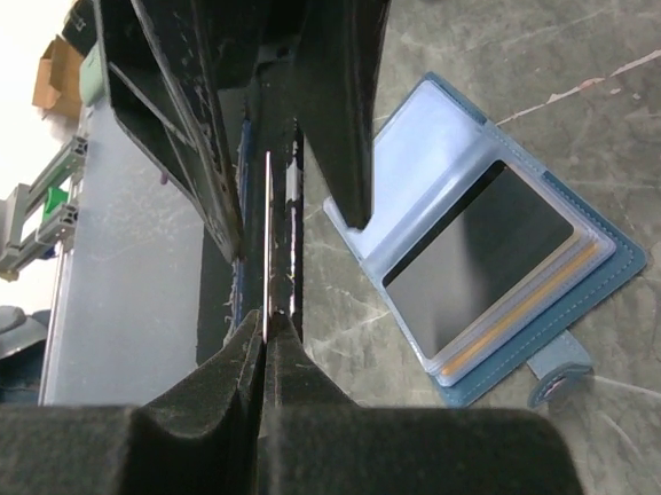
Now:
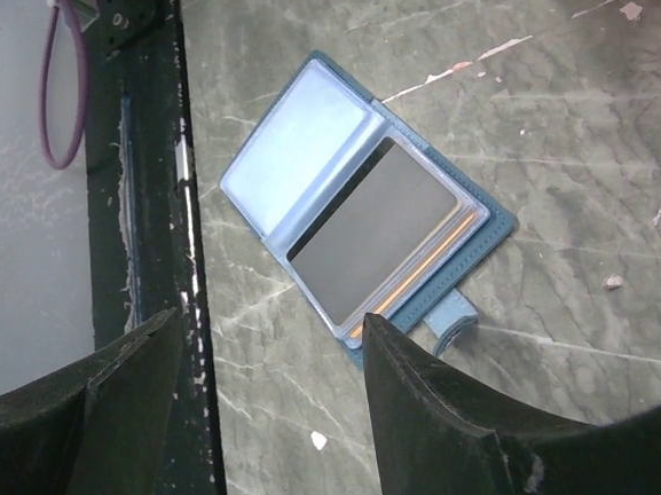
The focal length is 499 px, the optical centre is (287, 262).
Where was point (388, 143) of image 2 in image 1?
[499, 167]
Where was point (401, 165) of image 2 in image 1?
[512, 191]
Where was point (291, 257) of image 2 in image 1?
[386, 283]
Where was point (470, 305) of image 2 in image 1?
[584, 351]
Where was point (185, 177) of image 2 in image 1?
[292, 198]
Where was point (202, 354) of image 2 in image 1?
hidden
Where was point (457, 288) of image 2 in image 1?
[570, 330]
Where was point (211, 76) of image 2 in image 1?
hidden
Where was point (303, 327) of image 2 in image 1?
[394, 357]
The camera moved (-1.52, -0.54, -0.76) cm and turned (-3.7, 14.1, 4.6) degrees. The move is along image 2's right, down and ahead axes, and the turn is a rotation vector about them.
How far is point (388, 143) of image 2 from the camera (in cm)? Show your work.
Match in image 1: (499, 167)
Lens distortion: small
Without the rotation = (499, 167) rotated by (3.7, -14.1, -4.6) degrees = (359, 129)
Disparity in x = 359 - 388 = -29 px
Pixels from centre = 359 - 287 = 72 px
Depth = (focal length · move right - pixels from centre · move ahead) / disparity = (499 · (-1.52) - 72 · (-0.76)) / (-29) = (-758.48 - (-54.72)) / (-29) = -703.76 / (-29) = 24.3 cm
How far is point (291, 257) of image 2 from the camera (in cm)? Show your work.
Match in image 1: (386, 283)
Lens distortion: small
Without the rotation = (386, 283) rotated by (3.7, -14.1, -4.6) degrees = (262, 248)
Disparity in x = 262 - 291 = -29 px
Pixels from centre = 262 - 287 = -25 px
Depth = (focal length · move right - pixels from centre · move ahead) / disparity = (499 · (-1.52) - (-25) · (-0.76)) / (-29) = (-758.48 - 19) / (-29) = -777.48 / (-29) = 26.8 cm
